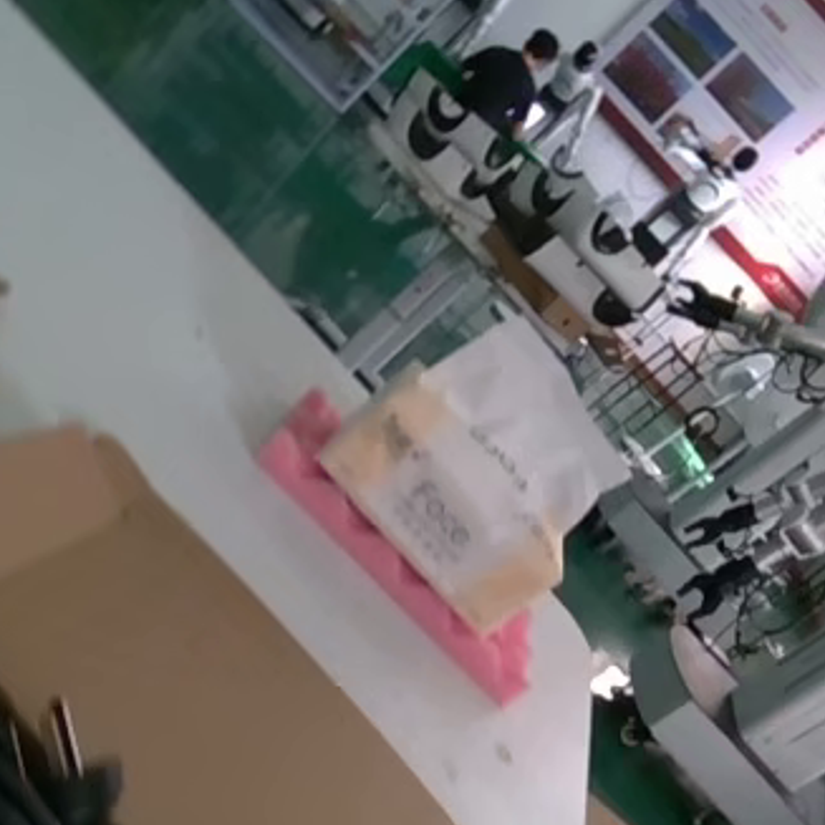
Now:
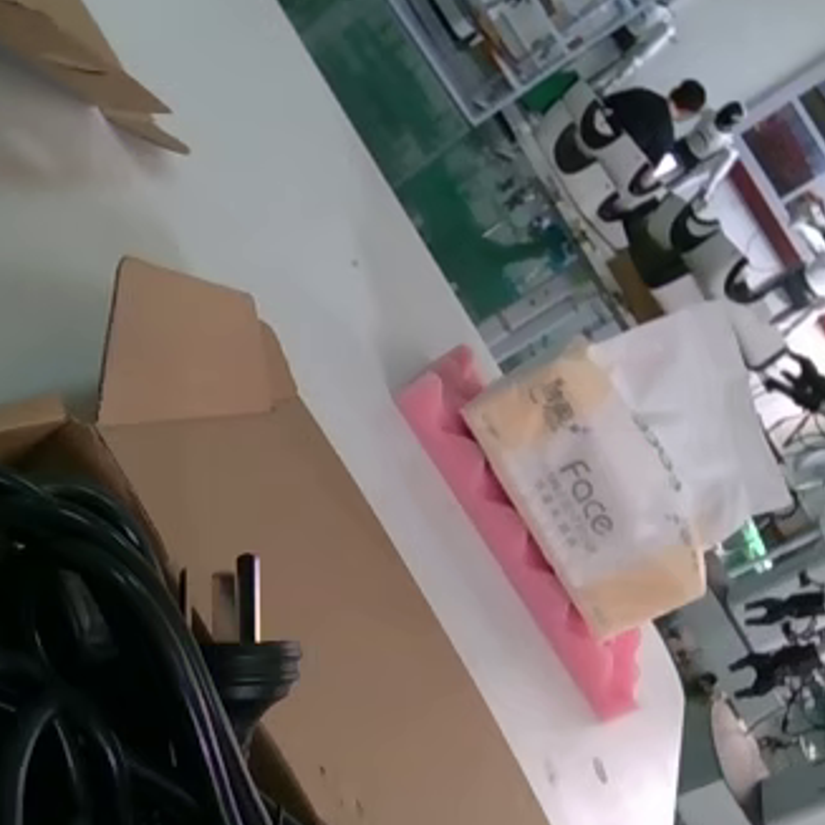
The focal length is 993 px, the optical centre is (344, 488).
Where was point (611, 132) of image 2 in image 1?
[459, 112]
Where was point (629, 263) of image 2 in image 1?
[499, 235]
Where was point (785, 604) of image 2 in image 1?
[720, 521]
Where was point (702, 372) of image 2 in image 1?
[528, 375]
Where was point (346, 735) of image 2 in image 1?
[214, 807]
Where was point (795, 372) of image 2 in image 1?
[688, 297]
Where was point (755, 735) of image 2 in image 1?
[722, 647]
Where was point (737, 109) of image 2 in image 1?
[592, 48]
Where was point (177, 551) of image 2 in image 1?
[25, 693]
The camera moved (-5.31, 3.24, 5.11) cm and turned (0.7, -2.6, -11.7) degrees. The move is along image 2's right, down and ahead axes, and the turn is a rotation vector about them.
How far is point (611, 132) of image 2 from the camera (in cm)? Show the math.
Same point in image 1: (459, 112)
Lens distortion: small
Corrected for the turn = (459, 112) rotated by (-0.7, 2.6, 11.7) degrees = (577, 159)
Disparity in x = 577 − 611 = -34 px
Pixels from centre = 577 − 344 = 233 px
Depth = (focal length × move right − pixels from centre × move ahead) / disparity = (993 × (-5.31) − 233 × 5.11) / (-34) = (-5272.83 − 1190.63) / (-34) = -6463.46 / (-34) = 190.1 cm
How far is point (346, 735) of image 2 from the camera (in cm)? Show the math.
Same point in image 1: (214, 807)
Lens distortion: small
Corrected for the turn = (214, 807) rotated by (-0.7, 2.6, 11.7) degrees = (196, 790)
Disparity in x = 196 − 346 = -150 px
Pixels from centre = 196 − 344 = -148 px
Depth = (focal length × move right − pixels from centre × move ahead) / disparity = (993 × (-5.31) − (-148) × 5.11) / (-150) = (-5272.83 − (-756.28)) / (-150) = -4516.55 / (-150) = 30.1 cm
